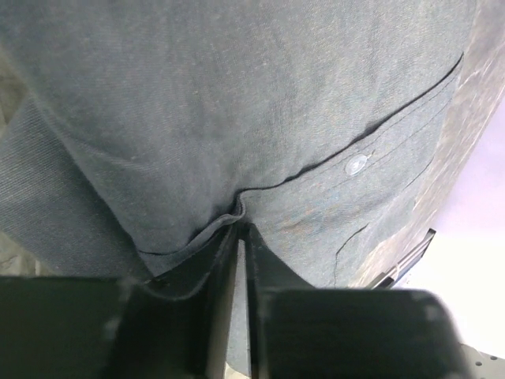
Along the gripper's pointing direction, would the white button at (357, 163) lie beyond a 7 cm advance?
No
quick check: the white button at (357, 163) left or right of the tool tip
right
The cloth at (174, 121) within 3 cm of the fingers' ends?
No
